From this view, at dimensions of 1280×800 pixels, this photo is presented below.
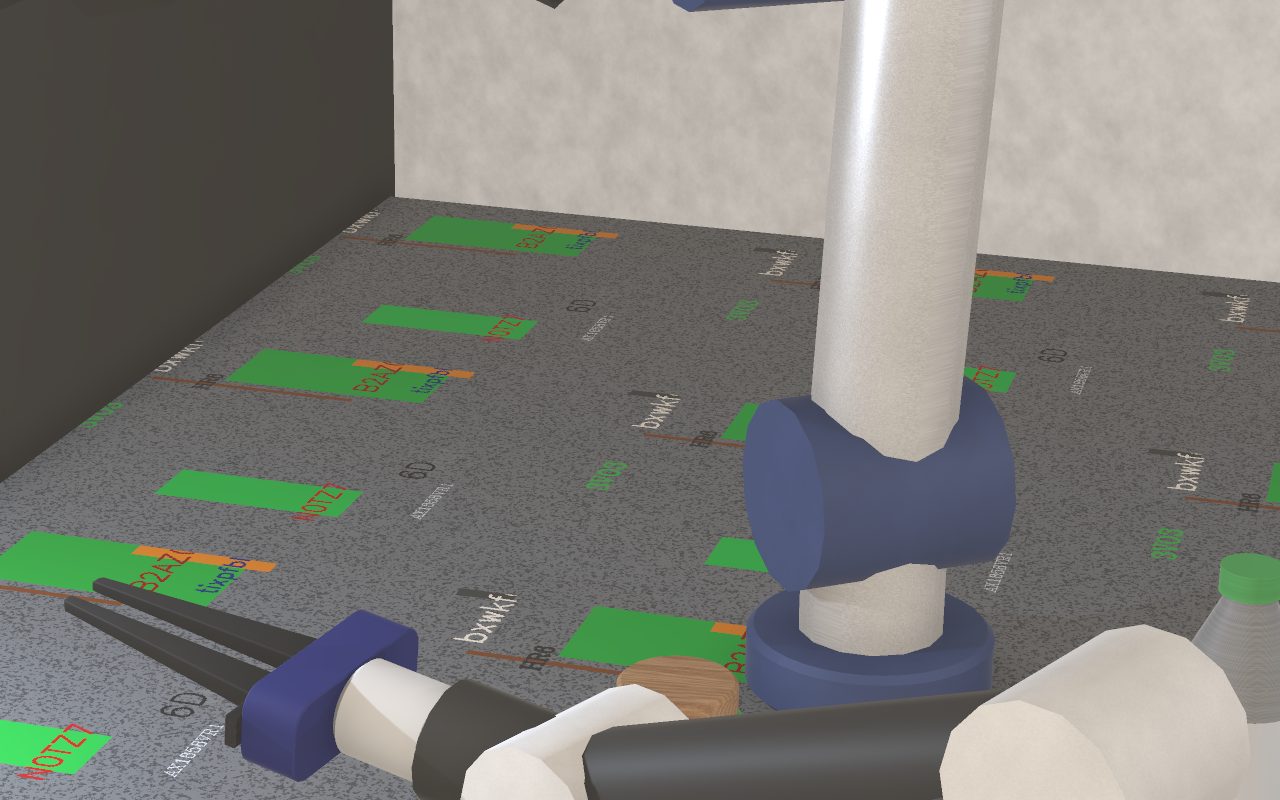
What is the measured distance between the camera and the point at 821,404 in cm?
151.8

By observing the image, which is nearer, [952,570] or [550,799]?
[550,799]

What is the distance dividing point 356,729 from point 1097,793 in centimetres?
41.0

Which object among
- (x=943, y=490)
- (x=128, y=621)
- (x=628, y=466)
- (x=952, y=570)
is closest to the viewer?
(x=128, y=621)

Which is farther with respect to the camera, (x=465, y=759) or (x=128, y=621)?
(x=128, y=621)

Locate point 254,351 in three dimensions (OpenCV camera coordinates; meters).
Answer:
(-0.284, -0.036, 2.108)

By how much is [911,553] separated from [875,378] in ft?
0.332

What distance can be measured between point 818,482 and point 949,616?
15.5 centimetres

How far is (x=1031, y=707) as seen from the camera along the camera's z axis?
92.1cm

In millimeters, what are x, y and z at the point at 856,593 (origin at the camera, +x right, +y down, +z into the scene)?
(116, 104, 1538)

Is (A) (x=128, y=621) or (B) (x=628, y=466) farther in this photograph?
(B) (x=628, y=466)

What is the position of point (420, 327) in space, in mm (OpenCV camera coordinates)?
(-166, -55, 2166)

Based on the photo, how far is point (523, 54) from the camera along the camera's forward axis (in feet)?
15.536

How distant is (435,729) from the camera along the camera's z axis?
1203 mm

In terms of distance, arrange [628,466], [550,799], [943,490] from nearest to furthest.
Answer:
[550,799] → [943,490] → [628,466]

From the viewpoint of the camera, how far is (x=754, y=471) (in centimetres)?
156.8

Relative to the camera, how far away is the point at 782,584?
1.550 metres

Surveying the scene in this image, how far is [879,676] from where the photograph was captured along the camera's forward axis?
1525 mm

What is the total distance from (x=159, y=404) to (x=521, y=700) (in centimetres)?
84.0

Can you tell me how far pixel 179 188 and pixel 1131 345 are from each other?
716 millimetres

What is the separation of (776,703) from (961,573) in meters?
0.232

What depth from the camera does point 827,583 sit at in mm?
1524

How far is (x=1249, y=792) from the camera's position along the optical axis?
1.346m
